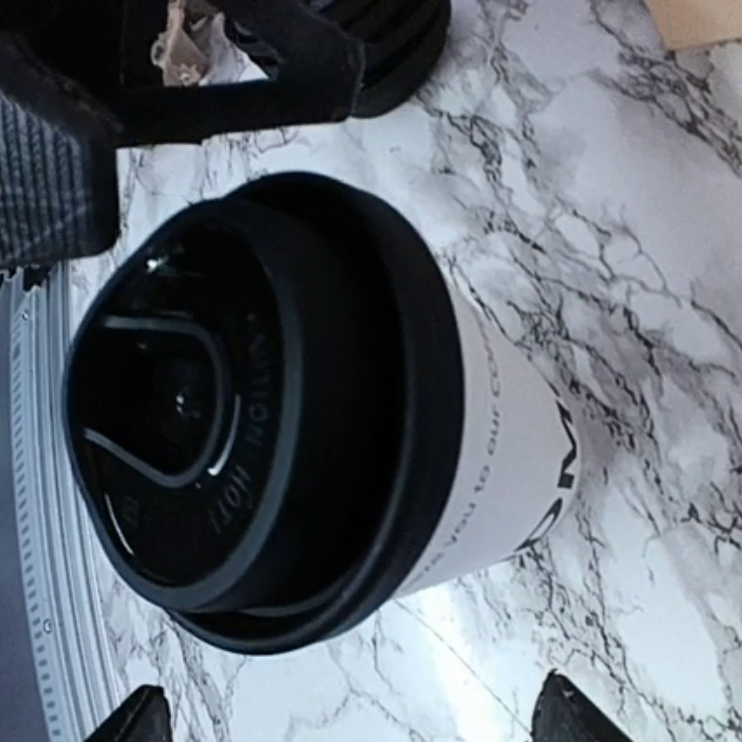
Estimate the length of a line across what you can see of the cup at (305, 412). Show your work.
Actual size ≈ 6.9 cm
Edges: (209, 201), (389, 597)
Size in pixels = √((389 - 209)² + (597 - 201)²) = 435 px
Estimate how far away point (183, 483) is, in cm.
9.6
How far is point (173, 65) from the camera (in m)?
0.337
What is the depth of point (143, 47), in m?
0.115
